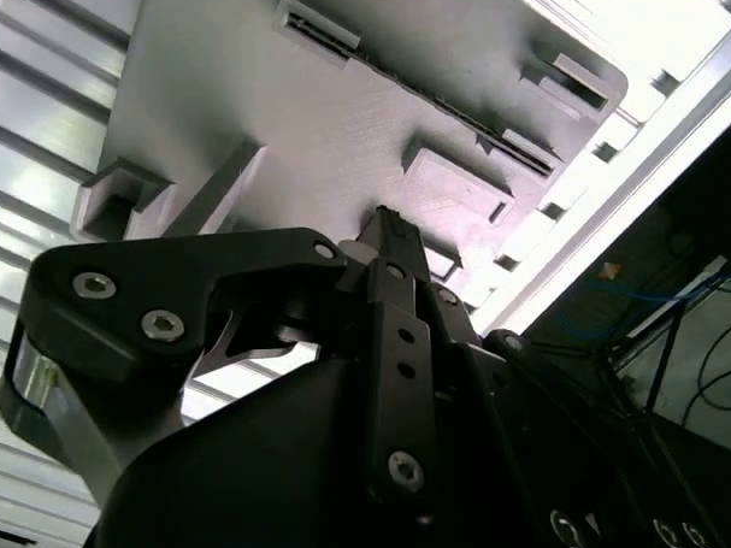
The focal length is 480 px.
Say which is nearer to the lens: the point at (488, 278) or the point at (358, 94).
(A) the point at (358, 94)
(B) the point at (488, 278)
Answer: (A)
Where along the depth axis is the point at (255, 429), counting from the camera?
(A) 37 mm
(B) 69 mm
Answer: (B)
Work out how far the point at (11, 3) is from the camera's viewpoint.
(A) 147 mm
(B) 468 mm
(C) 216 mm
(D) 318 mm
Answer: (C)
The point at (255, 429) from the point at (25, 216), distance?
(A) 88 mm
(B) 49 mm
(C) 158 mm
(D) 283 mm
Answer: (D)
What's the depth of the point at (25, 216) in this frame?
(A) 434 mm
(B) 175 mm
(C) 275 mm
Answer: (C)
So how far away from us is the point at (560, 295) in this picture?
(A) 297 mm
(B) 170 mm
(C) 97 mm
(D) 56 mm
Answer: (A)
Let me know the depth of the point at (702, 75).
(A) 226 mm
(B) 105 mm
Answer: (A)
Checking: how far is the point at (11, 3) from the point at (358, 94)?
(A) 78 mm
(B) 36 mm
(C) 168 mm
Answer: (C)
